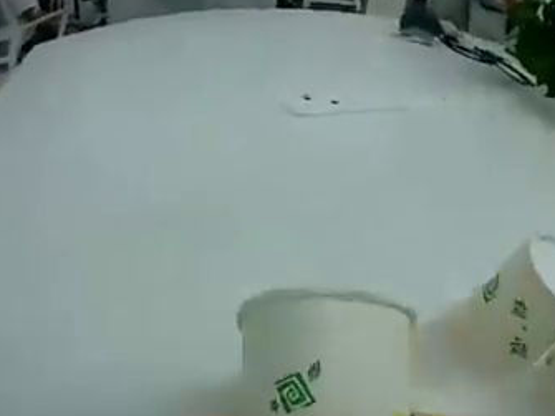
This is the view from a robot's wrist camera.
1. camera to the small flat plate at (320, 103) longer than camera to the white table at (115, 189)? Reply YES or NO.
YES.
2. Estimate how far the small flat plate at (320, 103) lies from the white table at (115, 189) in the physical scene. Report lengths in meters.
I get 0.271 m.
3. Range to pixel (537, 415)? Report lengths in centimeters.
Around 15.9 cm.
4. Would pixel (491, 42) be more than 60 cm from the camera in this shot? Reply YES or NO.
YES.
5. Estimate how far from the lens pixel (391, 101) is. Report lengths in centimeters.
About 46.9 cm.
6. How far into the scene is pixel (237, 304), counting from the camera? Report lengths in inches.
8.7 in or so.
